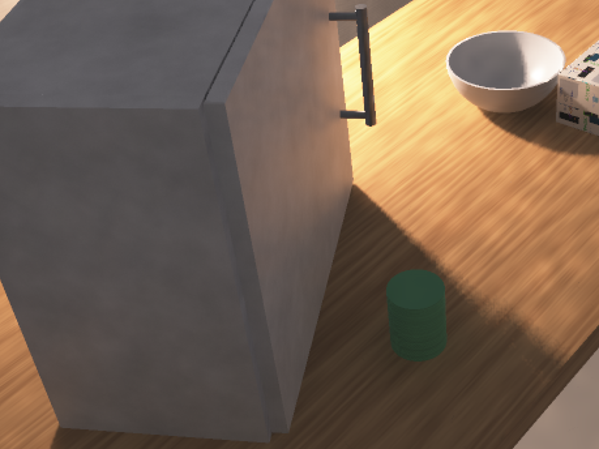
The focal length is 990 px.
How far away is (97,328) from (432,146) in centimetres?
48.7

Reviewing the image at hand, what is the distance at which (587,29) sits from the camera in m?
1.266

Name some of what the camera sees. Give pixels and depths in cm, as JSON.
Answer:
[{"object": "cylinder", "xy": [416, 315], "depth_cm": 81.9}, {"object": "bowl", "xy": [505, 69], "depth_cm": 118.7}]

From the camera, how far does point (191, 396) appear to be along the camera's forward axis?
786 millimetres

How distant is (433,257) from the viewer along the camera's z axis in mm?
956

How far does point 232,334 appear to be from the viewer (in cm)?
73.1

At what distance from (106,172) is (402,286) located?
295 mm

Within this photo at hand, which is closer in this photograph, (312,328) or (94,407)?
(94,407)

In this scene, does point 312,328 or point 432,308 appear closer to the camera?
point 432,308

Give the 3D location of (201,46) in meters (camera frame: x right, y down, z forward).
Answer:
(-0.066, -0.120, 0.671)

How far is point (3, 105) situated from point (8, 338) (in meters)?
0.362

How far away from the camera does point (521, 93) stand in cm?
107.9

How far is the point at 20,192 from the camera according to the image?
682 mm

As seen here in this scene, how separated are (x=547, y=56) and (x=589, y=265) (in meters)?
0.333

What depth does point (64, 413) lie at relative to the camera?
2.731 feet

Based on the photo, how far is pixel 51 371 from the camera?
800mm

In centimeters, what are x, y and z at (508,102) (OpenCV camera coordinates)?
(23.2, -13.6, 109.1)
